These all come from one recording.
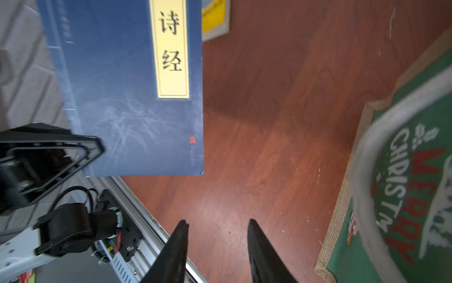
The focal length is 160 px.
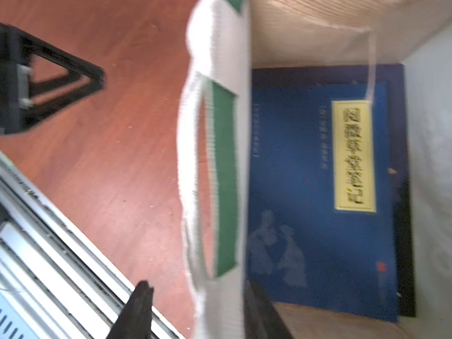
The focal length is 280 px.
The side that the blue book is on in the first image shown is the left.
